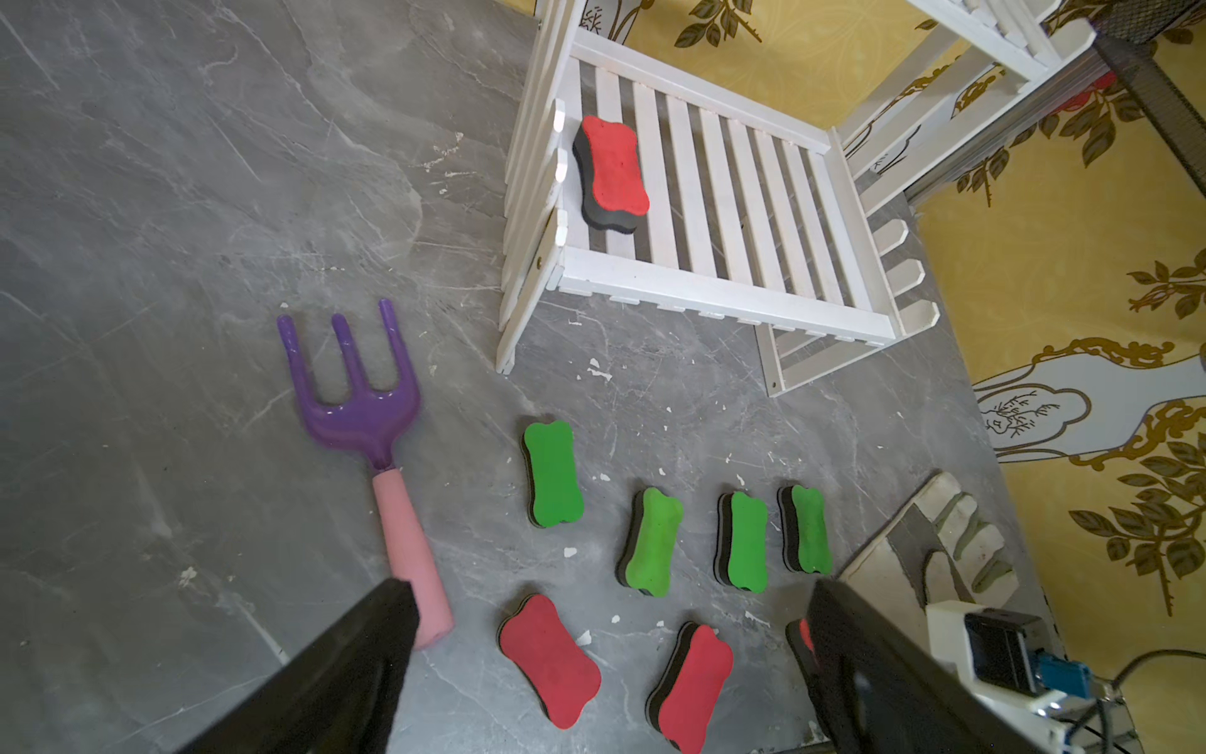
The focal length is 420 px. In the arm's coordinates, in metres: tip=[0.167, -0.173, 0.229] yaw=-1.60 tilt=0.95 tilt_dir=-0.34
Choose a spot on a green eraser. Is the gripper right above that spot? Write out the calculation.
Green eraser: at (546, 438)
Going straight down, the gripper lands at: (474, 579)
Offset right in the picture ≈ 0.040 m
Offset up in the picture ≈ 0.091 m
Picture right, in the arm's axes = (cos(yaw), sin(yaw)) = (cos(-1.60), sin(-1.60)) = (-0.029, -1.000)
Picture up, in the arm's axes = (-sin(yaw), cos(yaw)) = (1.000, -0.029)
Move = offset right * picture right + offset up * picture up = 0.040 * (-0.029, -1.000) + 0.091 * (1.000, -0.029) = (0.090, -0.043) m
New position = tip + move = (0.167, -0.173) + (0.090, -0.043) = (0.257, -0.216) m
Distance to move = sqrt(0.090^2 + (-0.043)^2) = 0.100 m
Lined up (within 0.02 m)? 0.100 >= 0.02, so no
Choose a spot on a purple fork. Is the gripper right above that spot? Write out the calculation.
Purple fork: at (362, 425)
Going straight down, the gripper lands at: (474, 579)
Offset right in the picture ≈ -0.086 m
Offset up in the picture ≈ 0.090 m
Picture right, in the arm's axes = (cos(yaw), sin(yaw)) = (cos(-1.60), sin(-1.60)) = (-0.029, -1.000)
Picture up, in the arm's axes = (-sin(yaw), cos(yaw)) = (1.000, -0.029)
Move = offset right * picture right + offset up * picture up = -0.086 * (-0.029, -1.000) + 0.090 * (1.000, -0.029) = (0.092, 0.083) m
New position = tip + move = (0.167, -0.173) + (0.092, 0.083) = (0.259, -0.090) m
Distance to move = sqrt(0.092^2 + 0.083^2) = 0.124 m
Lined up (within 0.02 m)? 0.124 >= 0.02, so no
